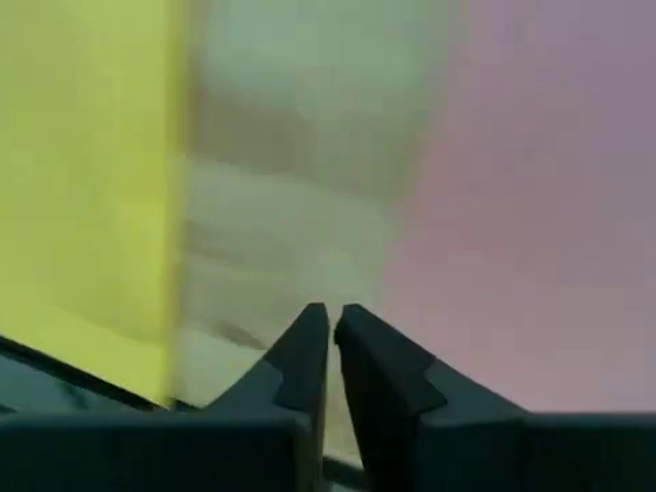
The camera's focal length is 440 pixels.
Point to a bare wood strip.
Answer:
(283, 205)
